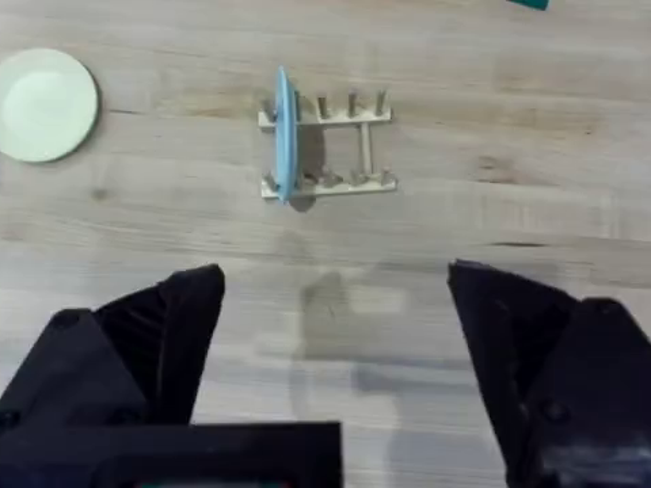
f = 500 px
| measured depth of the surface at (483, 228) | 47.2 cm |
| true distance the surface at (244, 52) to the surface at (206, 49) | 3.8 cm |
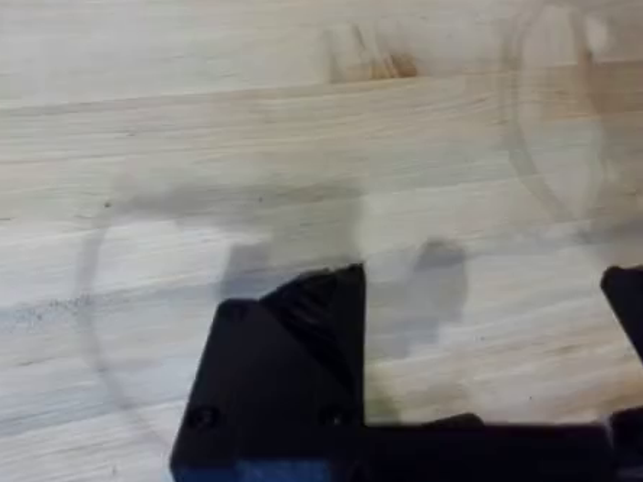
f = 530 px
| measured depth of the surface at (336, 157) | 42.2 cm |
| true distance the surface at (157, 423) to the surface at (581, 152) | 41.7 cm |
